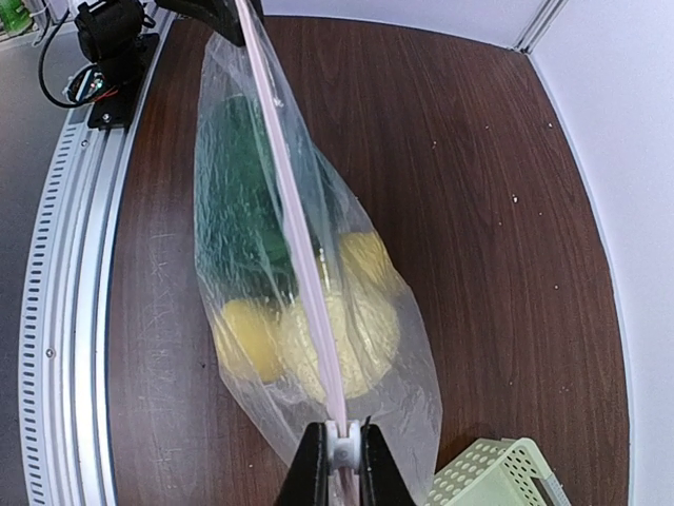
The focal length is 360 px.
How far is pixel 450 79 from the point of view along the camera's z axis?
53.0 centimetres

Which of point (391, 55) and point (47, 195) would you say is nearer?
point (47, 195)

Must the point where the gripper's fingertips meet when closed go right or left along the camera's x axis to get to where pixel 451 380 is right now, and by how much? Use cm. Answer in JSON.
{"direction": "right", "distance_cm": 12.1}

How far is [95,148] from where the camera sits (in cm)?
38.8

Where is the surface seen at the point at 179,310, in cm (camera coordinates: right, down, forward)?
(-17.2, 6.3, 34.8)

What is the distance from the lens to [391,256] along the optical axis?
407 mm

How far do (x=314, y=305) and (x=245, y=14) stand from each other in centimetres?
9.4

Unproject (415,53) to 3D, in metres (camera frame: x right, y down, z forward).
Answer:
(0.125, -0.337, 0.539)

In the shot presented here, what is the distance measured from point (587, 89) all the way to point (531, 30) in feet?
0.664

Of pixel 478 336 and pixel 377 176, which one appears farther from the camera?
pixel 377 176

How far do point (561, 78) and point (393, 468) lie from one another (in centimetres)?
76.2

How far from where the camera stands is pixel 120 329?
0.329 metres

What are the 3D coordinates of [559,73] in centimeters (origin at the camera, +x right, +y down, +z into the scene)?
(43.8, -35.6, 56.6)

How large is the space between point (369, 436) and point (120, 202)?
414 mm

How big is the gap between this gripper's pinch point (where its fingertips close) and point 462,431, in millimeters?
330

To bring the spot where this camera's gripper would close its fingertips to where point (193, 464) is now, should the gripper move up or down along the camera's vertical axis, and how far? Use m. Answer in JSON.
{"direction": "down", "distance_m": 0.163}

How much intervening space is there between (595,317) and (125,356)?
0.616 metres

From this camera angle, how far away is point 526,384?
0.383m

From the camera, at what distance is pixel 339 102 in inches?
18.57

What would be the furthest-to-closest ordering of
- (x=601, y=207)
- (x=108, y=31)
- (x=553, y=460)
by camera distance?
(x=601, y=207)
(x=553, y=460)
(x=108, y=31)

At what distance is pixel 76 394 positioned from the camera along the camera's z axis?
29.3 centimetres

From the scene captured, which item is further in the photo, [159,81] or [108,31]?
[159,81]

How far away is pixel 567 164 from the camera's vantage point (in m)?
0.520

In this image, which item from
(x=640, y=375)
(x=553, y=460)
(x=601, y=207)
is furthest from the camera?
(x=601, y=207)

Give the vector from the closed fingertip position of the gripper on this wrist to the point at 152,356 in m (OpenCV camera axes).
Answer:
(-0.200, 0.056, 0.235)

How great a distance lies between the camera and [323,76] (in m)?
0.486

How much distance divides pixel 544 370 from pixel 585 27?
61.3 centimetres
